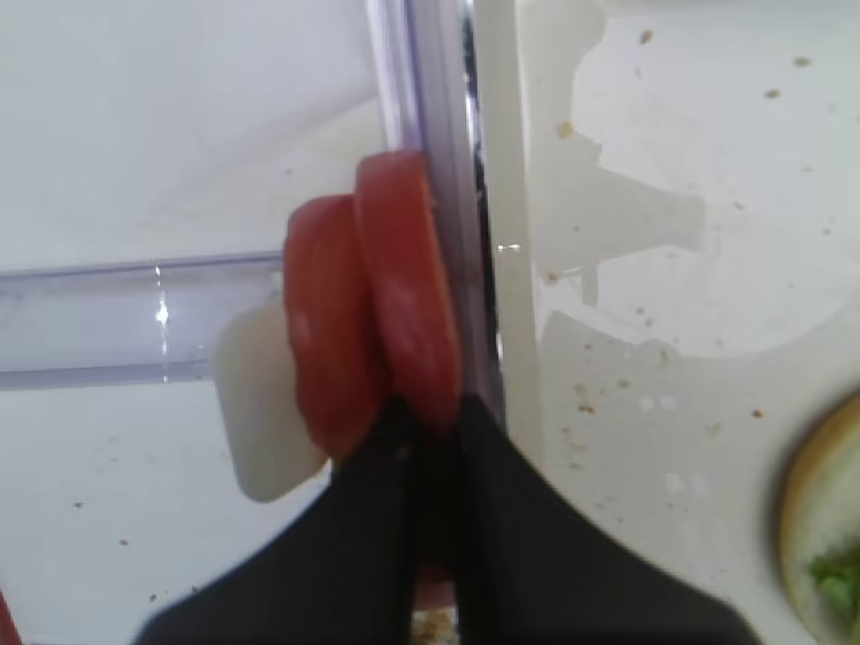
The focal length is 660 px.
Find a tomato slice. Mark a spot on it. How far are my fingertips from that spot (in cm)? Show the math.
Where the fingertips would meet: pixel (437, 443), depth ≈ 12.1 cm
Tomato slice: pixel (341, 370), depth ≈ 11.2 cm
Ahead = object depth - fingertip depth = 11.2 - 12.1 = -0.9 cm
Right of the fingertips ≈ -1.6 cm
Down from the fingertips ≈ -1.5 cm
Distance = √(ahead² + right² + down²) = √((-0.9)² + (-1.6)² + (-1.5)²) = 2.4 cm
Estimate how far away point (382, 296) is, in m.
0.108
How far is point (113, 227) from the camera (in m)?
0.175
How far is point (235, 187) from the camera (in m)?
0.167
